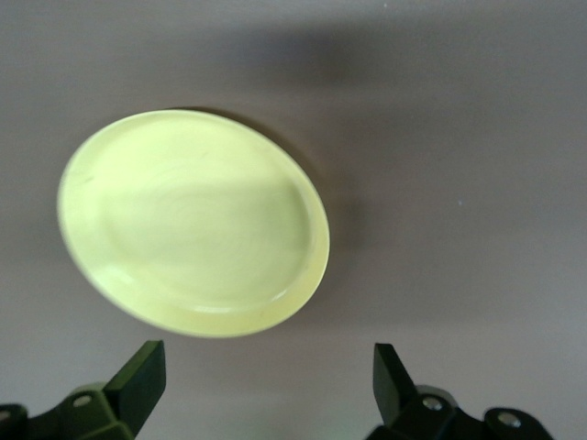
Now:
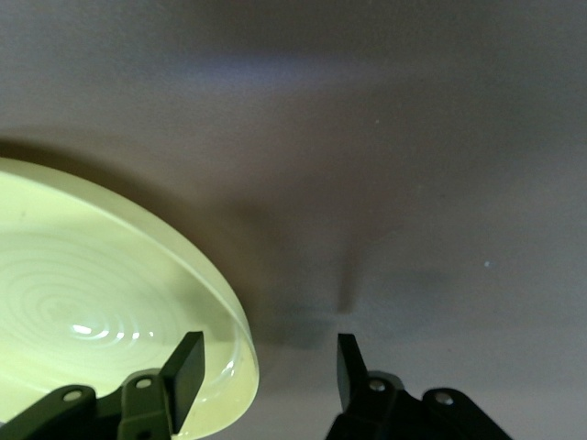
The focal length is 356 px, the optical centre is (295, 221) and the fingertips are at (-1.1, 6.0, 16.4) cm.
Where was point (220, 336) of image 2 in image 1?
[297, 245]
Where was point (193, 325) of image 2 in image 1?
[280, 232]
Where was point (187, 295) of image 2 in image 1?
[282, 200]
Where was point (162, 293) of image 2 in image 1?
[264, 201]
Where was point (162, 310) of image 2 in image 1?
[261, 216]
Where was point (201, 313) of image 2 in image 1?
[288, 220]
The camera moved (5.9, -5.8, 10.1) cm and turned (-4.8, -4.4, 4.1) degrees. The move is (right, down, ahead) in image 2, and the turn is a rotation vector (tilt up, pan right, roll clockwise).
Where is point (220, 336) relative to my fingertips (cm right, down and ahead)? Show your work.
In image 1: (297, 245)
Lens distortion: small
Without the rotation = (297, 245) rotated by (4.8, 4.4, -4.1) degrees = (325, 214)
Disparity in y = 214 - 336 = -122 px
Pixels from centre = 214 - 221 = -7 px
Depth = (focal length * move down - pixels from centre * move ahead) / disparity = (356 * (-5.8) - (-7) * 10.1) / (-122) = (-2064.8 - (-70.7)) / (-122) = -1994.1 / (-122) = 16.3 cm
Right of the camera = (x - centre x) * depth / focal length = (220 - 295) * 16.3 / 356 = -3.4 cm
Down from the camera = (y - centre y) * depth / focal length = (336 - 221) * 16.3 / 356 = 5.3 cm
Offset = (right, down, depth) - fingertips = (-3.4, 5.3, 16.3) - (-1.1, 6.0, 16.4) = (-2.3, -0.7, -0.1) cm
Between the fingers? maybe
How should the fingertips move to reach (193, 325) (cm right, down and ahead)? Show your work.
In image 1: (280, 232)
Lens distortion: small
Without the rotation = (280, 232) rotated by (4.8, 4.4, -4.1) degrees = (307, 202)
Disparity in y = 202 - 325 = -123 px
Pixels from centre = 202 - 221 = -19 px
Depth = (focal length * move down - pixels from centre * move ahead) / disparity = (356 * (-5.8) - (-19) * 10.1) / (-123) = (-2064.8 - (-191.9)) / (-123) = -1872.9 / (-123) = 15.2 cm
Right of the camera = (x - centre x) * depth / focal length = (193 - 295) * 15.2 / 356 = -4.4 cm
Down from the camera = (y - centre y) * depth / focal length = (325 - 221) * 15.2 / 356 = 4.4 cm
Offset = (right, down, depth) - fingertips = (-4.4, 4.4, 15.2) - (-1.1, 6.0, 16.4) = (-3.3, -1.6, -1.2) cm
Between the fingers? maybe
